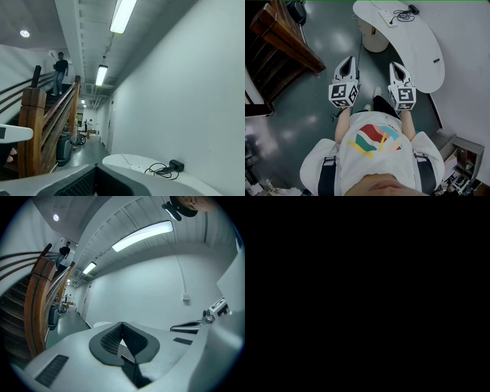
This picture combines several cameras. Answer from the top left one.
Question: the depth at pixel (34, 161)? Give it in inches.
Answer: about 19.3 in

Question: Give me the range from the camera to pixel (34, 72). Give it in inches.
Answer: about 91.8 in

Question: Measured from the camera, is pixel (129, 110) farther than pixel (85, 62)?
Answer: nope

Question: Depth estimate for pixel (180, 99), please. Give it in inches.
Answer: about 35.9 in

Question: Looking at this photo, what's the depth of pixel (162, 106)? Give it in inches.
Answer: about 44.9 in

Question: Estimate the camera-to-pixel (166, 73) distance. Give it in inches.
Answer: about 45.6 in

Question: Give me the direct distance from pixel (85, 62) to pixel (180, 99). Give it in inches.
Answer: about 96.4 in

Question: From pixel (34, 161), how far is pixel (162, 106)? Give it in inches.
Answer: about 54.5 in

